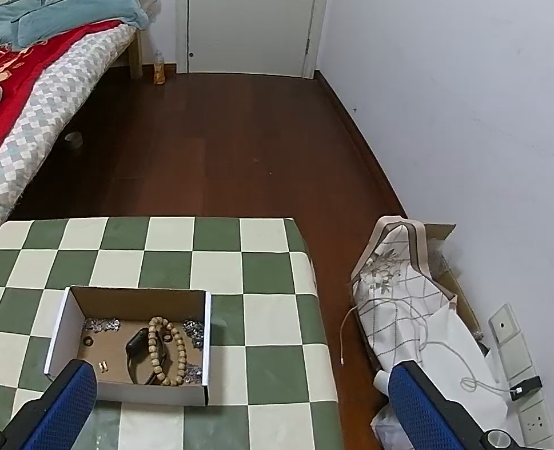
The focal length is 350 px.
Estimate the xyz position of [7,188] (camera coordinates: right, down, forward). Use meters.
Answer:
(-0.581, -0.098, 0.605)

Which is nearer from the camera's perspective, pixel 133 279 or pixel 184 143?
pixel 133 279

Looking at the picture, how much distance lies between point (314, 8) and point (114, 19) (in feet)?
4.047

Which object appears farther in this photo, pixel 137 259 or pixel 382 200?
pixel 382 200

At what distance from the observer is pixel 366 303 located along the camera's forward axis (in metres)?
0.825

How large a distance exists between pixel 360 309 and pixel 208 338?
22.30 inches

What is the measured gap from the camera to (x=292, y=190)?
1.417 meters

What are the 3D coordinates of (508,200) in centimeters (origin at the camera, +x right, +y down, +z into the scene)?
(58.4, -7.6, 74.9)

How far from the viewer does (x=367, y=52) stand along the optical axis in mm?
1535

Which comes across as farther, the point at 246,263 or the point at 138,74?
the point at 138,74

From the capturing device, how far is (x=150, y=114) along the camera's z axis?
5.732 ft

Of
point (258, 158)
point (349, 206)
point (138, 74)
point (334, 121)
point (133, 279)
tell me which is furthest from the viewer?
point (138, 74)

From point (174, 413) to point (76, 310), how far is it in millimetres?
181

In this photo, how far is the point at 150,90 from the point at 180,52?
366mm

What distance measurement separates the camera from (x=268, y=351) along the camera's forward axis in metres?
0.433

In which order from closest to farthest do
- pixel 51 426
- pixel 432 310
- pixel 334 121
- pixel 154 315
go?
pixel 51 426
pixel 154 315
pixel 432 310
pixel 334 121

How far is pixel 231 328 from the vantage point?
0.449 m

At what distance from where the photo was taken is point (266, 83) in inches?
87.13

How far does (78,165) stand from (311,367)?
1388mm

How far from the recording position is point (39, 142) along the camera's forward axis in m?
0.751

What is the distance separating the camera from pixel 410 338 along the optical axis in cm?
75.2

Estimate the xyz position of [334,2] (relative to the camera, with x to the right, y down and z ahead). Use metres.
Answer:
(0.388, -1.398, 1.877)

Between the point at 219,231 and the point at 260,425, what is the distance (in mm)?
315
